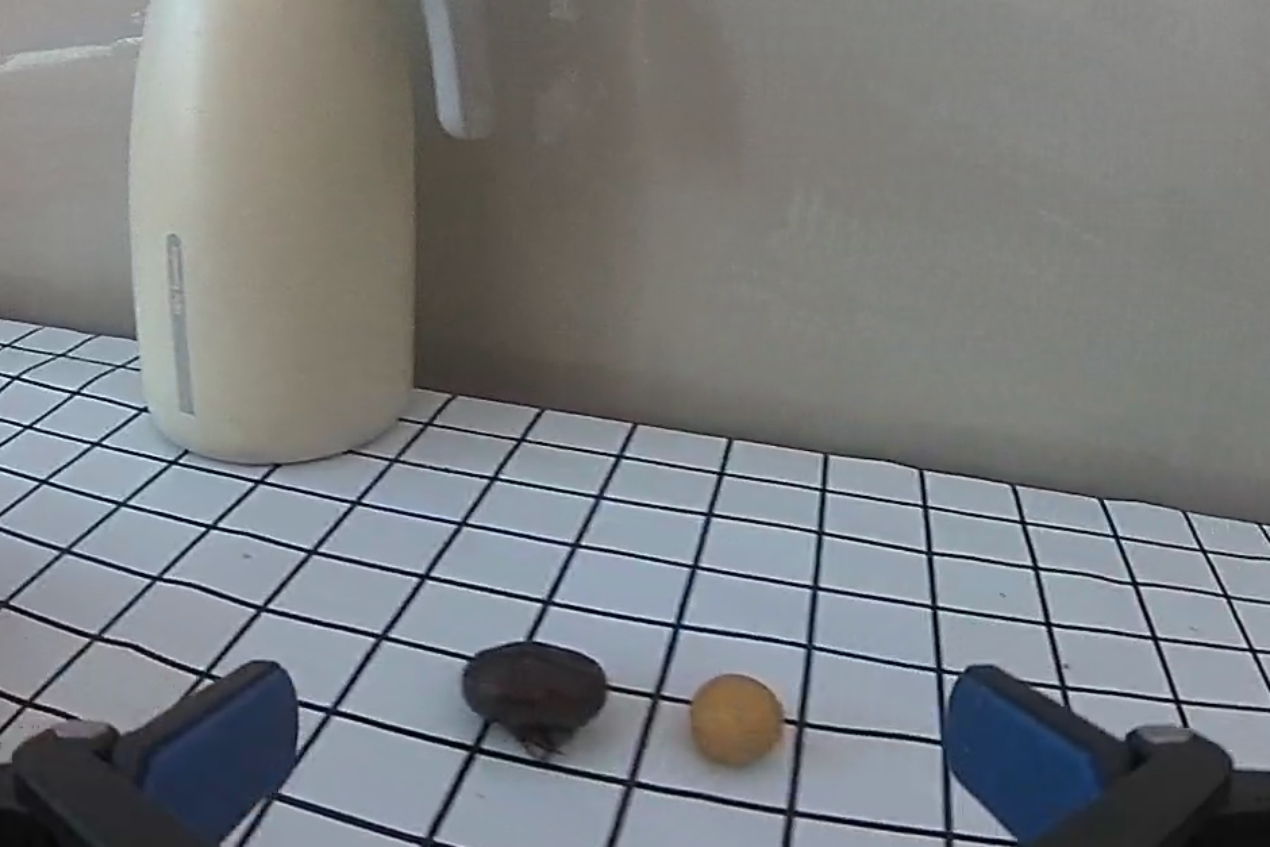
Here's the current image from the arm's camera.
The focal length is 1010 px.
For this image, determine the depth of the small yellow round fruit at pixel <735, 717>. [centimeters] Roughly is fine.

about 28 centimeters

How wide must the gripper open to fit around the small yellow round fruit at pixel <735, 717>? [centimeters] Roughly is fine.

about 3 centimeters

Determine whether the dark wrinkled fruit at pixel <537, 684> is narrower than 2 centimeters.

nope

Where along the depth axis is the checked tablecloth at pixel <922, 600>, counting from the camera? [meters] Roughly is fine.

about 0.38 meters

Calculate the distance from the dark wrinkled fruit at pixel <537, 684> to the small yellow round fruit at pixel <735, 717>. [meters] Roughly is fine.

about 0.06 meters

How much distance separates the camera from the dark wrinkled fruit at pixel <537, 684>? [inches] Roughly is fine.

about 11 inches

